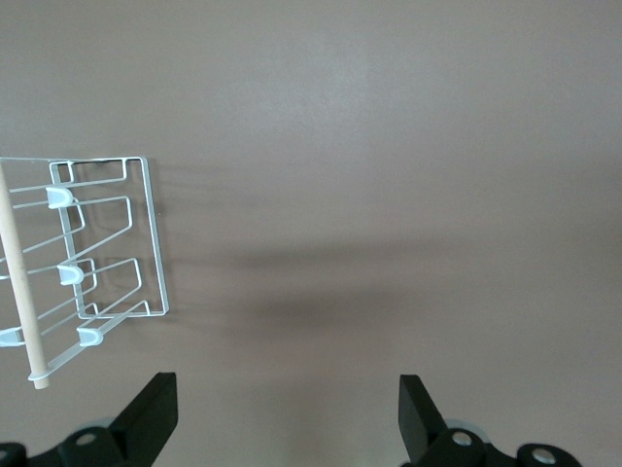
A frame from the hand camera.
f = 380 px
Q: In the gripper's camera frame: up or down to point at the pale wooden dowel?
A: up
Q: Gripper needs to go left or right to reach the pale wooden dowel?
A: left
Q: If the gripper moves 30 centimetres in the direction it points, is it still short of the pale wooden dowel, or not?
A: no
